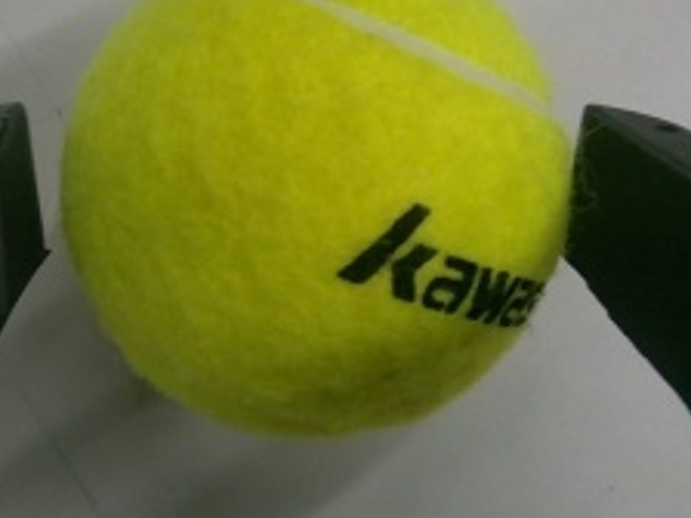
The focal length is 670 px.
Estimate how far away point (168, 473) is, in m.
0.116
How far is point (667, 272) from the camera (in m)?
0.080
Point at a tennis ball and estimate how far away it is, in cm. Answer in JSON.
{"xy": [319, 152], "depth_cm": 6.4}
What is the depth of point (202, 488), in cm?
11.6
